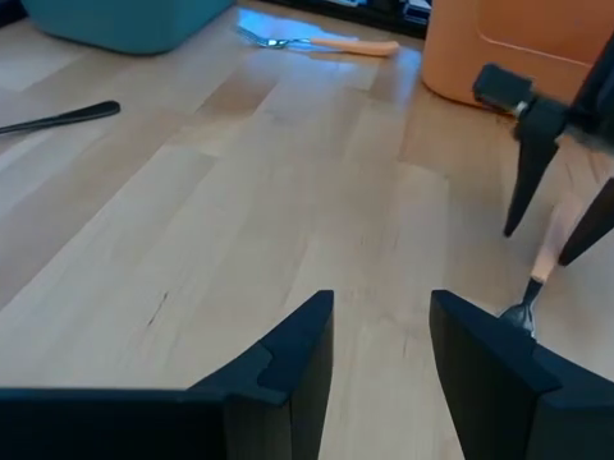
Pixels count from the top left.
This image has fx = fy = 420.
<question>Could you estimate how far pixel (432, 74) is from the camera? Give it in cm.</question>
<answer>43.8cm</answer>
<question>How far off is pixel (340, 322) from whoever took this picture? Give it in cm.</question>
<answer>24.1cm</answer>
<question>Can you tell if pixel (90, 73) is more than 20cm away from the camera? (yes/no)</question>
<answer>Yes</answer>
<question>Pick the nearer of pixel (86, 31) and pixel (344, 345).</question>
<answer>Pixel (344, 345)</answer>
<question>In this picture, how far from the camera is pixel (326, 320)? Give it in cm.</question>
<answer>8.6cm</answer>
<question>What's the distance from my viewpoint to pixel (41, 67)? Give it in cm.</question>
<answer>40.8cm</answer>
